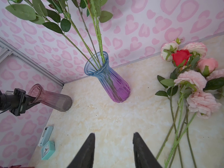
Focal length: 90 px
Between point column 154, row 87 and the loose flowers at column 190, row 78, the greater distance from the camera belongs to point column 154, row 87.
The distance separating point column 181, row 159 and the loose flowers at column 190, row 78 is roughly 0.212 metres.
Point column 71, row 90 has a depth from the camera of 0.730 metres.
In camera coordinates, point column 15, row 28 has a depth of 0.526 metres.
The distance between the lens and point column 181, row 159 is 0.256 metres.
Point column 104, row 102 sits 0.505 metres from the camera.
